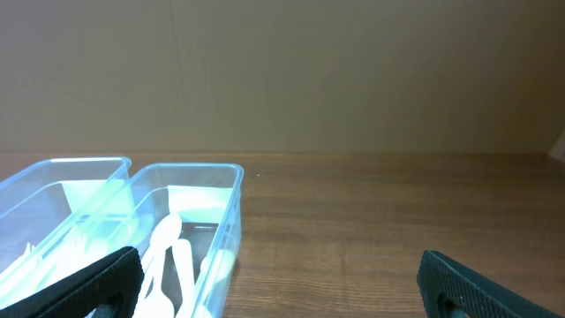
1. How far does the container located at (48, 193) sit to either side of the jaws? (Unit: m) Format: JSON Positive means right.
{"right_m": -0.318}
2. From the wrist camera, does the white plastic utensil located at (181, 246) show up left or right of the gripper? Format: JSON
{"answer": "left"}
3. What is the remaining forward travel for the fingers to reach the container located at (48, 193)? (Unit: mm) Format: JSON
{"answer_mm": 258}
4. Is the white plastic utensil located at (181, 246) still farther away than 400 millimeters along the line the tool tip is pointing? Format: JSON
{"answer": false}
